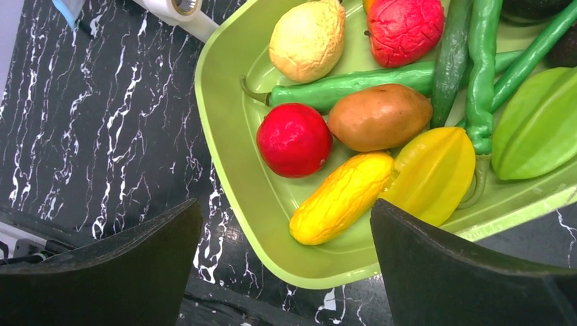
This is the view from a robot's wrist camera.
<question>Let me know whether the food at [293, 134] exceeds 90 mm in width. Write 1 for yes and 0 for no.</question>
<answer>0</answer>
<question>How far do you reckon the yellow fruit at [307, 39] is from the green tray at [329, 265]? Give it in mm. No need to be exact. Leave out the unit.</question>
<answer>209</answer>
